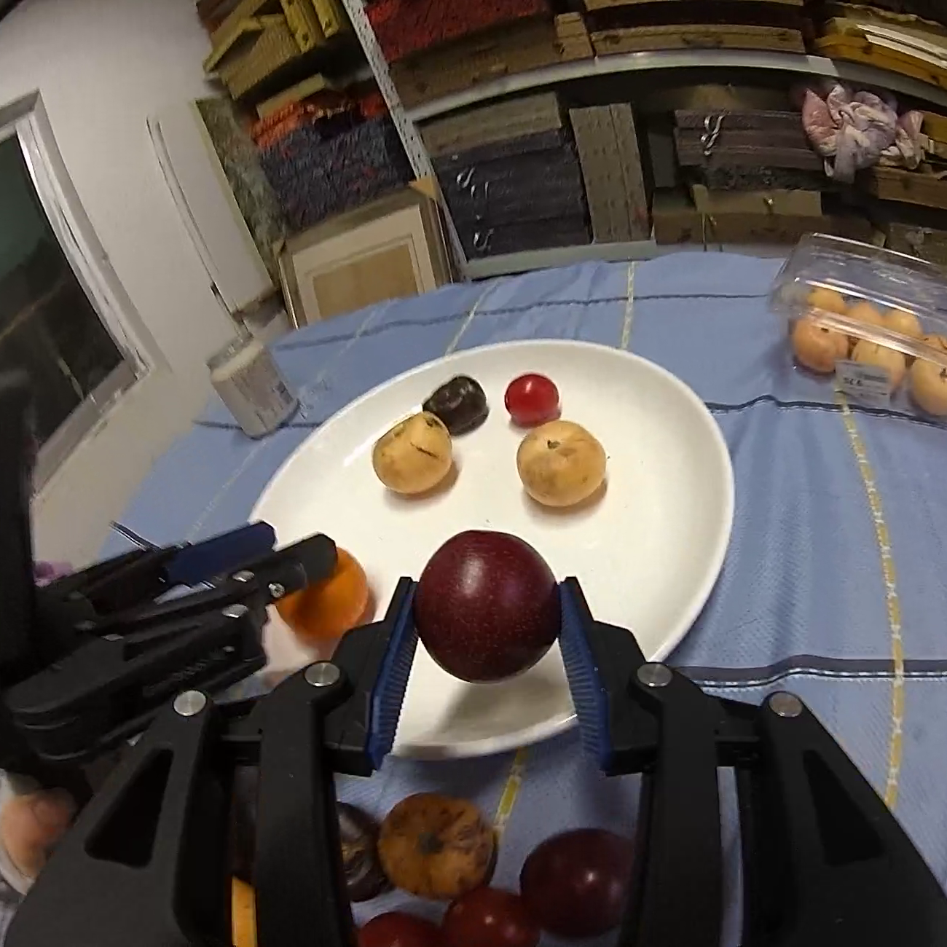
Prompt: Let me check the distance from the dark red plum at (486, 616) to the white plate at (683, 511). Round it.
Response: Roughly 12 centimeters

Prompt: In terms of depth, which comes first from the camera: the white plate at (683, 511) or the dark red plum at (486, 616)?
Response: The dark red plum

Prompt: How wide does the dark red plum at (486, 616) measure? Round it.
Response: Roughly 4 centimeters

